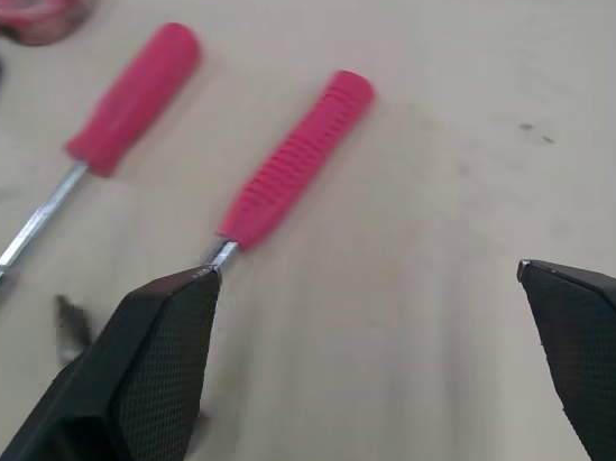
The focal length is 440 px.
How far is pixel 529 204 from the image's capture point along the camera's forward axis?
192 mm

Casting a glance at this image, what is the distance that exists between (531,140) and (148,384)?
0.206 meters

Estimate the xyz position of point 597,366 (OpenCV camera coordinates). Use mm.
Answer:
(48, 23, 71)

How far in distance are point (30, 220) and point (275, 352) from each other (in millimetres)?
127

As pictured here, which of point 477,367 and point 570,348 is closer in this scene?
point 570,348

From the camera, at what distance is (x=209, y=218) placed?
198mm

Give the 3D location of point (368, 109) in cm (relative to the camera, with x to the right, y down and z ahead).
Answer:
(3.0, -6.0, 21.7)

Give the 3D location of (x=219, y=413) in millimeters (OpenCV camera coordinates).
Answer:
(-31, 64, 154)

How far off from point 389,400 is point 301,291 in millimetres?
53

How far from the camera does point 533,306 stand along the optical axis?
9.4 cm

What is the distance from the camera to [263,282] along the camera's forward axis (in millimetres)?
180

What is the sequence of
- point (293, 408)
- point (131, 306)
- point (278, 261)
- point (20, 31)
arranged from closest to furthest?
1. point (131, 306)
2. point (293, 408)
3. point (278, 261)
4. point (20, 31)

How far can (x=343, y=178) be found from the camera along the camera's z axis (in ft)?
0.660

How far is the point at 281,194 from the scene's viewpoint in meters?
0.189

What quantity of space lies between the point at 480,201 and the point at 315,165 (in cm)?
7.5

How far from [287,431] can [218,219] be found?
9.3cm

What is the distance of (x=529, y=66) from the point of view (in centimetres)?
23.2

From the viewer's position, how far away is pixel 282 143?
0.706ft

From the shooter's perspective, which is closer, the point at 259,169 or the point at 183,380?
the point at 183,380

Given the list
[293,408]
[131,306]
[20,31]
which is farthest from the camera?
[20,31]

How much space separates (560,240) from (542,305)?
110 mm

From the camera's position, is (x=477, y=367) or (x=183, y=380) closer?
(x=183, y=380)

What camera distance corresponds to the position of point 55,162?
21.8cm
